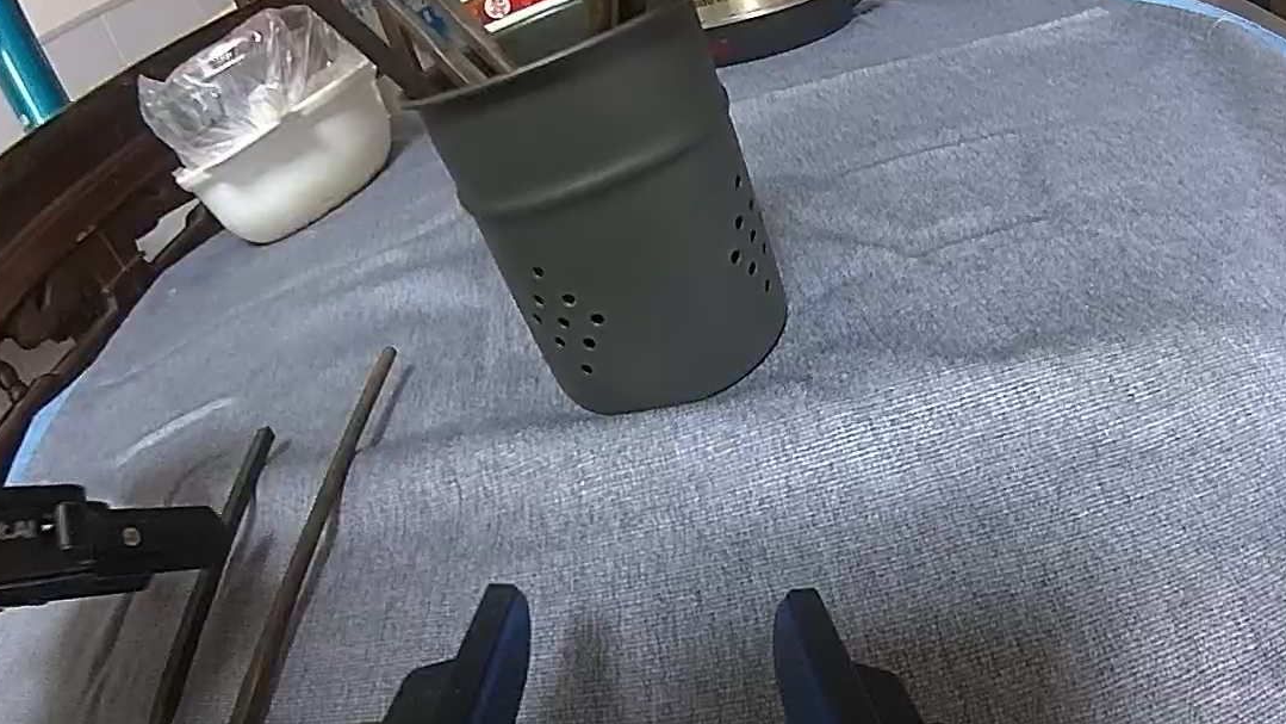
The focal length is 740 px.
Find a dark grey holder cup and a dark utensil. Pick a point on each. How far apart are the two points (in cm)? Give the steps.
Dark grey holder cup: pixel (602, 175), depth ≈ 15.3 cm
Dark utensil: pixel (263, 672), depth ≈ 17.2 cm
Offset in the image plane ≈ 15.5 cm
Depth offset = 17.2 - 15.3 = 1.9 cm
Total distance = √(offset in the image plane² + depth offset²) = √(15.5² + 1.9²) = 15.6 cm
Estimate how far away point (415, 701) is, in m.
0.09
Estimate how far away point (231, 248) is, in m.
0.53
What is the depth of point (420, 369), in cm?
26.2
